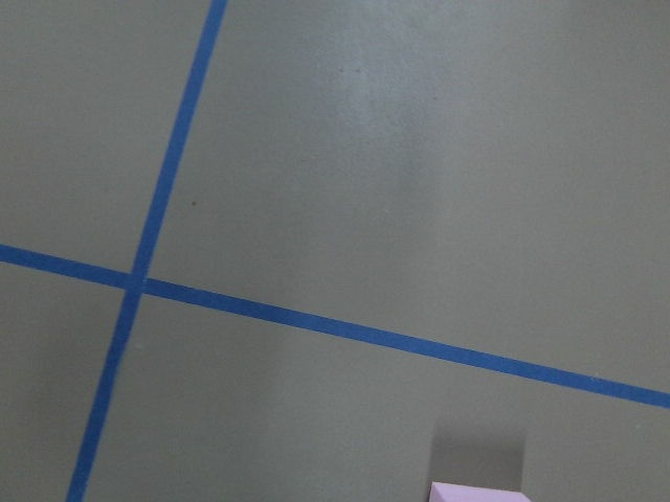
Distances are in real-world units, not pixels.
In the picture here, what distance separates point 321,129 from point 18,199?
0.633 ft

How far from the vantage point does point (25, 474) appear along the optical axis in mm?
286

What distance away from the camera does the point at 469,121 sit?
1.076 ft

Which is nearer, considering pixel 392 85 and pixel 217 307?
pixel 217 307

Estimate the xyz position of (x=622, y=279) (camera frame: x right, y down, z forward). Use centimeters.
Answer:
(19.8, 2.1, 33.3)

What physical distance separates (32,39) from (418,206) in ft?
0.875

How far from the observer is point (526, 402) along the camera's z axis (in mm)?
321

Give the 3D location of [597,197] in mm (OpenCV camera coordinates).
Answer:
(181, -36, 334)

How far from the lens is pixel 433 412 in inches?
12.36

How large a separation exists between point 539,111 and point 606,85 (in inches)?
2.15

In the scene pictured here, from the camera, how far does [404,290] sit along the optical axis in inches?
12.46

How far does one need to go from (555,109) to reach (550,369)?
17.9 cm

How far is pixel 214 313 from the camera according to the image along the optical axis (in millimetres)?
303

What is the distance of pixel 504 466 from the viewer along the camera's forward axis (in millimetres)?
317

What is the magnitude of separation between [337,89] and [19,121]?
0.200 metres

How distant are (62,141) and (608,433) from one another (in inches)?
15.91

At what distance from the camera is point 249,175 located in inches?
12.23

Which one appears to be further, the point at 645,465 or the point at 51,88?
the point at 645,465

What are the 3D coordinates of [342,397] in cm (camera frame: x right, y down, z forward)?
(0.5, 9.5, 30.8)

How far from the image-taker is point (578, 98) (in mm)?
337

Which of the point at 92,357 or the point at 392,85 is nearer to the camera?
the point at 92,357
